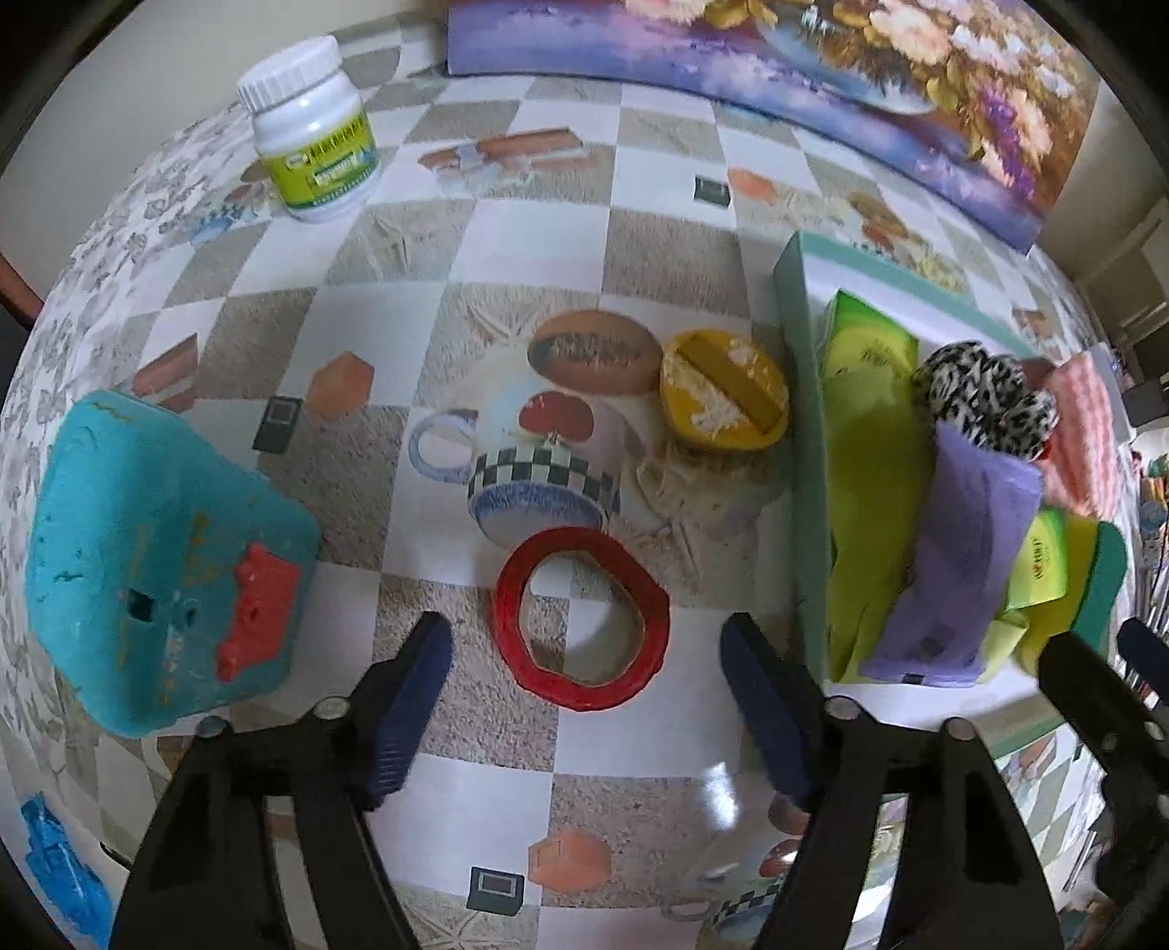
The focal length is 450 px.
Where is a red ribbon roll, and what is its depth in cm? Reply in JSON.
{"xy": [651, 601], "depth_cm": 13.3}
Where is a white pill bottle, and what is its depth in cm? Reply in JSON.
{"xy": [334, 153], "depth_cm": 13.8}
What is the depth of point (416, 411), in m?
0.156
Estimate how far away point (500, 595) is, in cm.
13.0
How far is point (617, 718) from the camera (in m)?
0.137
